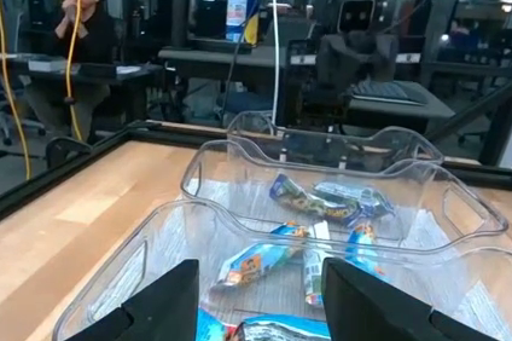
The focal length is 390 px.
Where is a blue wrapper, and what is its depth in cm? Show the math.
Pixel: (289, 195)
Edges: (271, 185), (357, 217)
Apparent size = √((357 - 271)² + (217 - 185)²) = 92 px
Actual size ≈ 12.4 cm
Depth = focal length × actual size / apparent size = 390 × 12.4 / 92 = 52.6 cm
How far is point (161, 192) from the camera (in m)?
0.58
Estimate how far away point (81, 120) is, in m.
2.30
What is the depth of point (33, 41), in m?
3.64
